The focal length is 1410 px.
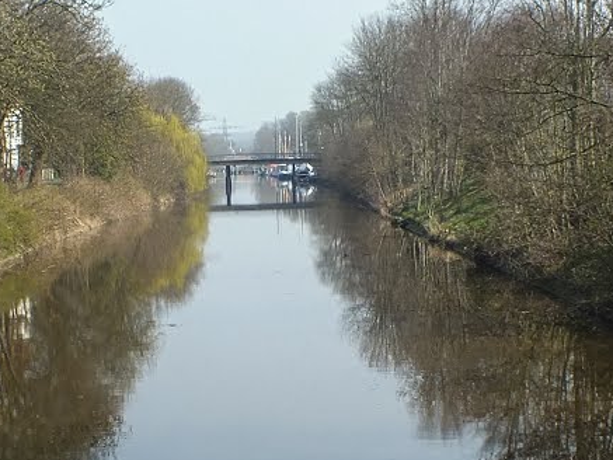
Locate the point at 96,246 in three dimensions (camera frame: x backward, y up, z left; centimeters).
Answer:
(-4600, -53, 692)

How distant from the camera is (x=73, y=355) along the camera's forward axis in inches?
841

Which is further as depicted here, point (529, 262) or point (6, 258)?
point (6, 258)

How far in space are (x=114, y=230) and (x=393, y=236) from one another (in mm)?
11893

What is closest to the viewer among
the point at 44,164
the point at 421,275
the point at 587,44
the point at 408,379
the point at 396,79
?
the point at 408,379

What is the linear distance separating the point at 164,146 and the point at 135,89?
2391 cm

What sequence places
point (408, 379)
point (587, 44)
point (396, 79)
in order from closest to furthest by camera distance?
1. point (408, 379)
2. point (587, 44)
3. point (396, 79)

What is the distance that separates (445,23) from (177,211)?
960 inches

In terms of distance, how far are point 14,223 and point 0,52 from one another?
6556mm

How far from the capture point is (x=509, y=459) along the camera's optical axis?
1391 centimetres

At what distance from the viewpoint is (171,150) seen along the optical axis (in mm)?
79118

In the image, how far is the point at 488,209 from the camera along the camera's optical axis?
41673 millimetres

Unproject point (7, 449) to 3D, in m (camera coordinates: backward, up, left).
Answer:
(-14.32, -2.27, 3.09)

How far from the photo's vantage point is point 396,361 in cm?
2063

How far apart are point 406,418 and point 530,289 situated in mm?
13421

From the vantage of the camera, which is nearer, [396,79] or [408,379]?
[408,379]

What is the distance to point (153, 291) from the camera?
31746mm

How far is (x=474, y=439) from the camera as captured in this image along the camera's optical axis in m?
14.9

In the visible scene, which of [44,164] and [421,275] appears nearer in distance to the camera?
[421,275]

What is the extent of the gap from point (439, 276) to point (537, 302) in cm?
652

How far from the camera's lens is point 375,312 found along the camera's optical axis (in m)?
27.0

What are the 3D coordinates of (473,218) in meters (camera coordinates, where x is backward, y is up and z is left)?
(-43.12, 0.35, -5.07)

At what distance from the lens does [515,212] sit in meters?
32.4
